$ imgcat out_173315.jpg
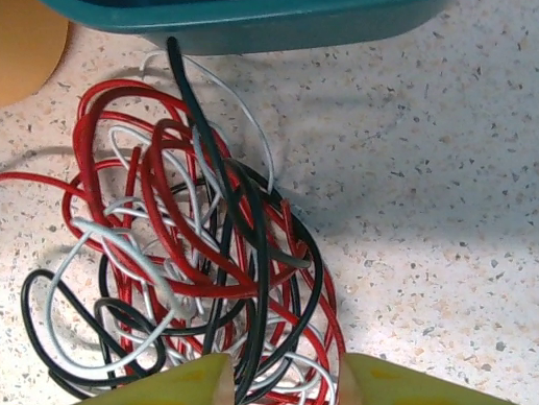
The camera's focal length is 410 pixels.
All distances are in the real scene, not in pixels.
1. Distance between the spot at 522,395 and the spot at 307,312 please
9.4 centimeters.
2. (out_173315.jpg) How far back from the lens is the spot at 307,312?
15.4 centimeters.
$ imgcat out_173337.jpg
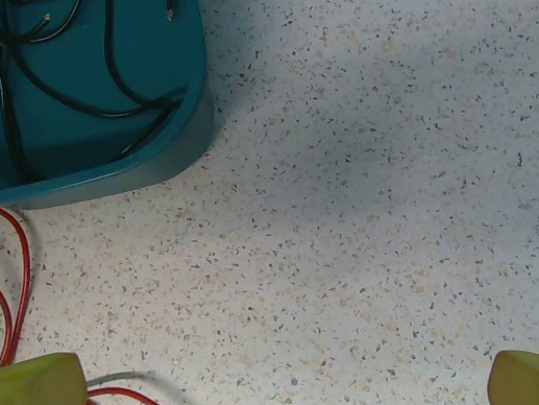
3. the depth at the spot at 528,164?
21.5 centimeters.
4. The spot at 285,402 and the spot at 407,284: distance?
8.8 centimeters.
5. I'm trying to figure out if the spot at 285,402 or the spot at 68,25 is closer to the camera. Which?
The spot at 285,402.
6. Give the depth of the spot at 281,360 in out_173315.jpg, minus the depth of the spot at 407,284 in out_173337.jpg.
-4.4 centimeters.
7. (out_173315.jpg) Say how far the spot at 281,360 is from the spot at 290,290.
2.9 centimeters.
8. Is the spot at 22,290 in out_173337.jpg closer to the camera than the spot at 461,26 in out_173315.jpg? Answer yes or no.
No.
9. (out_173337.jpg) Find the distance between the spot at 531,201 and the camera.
21.1 centimeters.
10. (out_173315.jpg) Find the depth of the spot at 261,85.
17.4 centimeters.
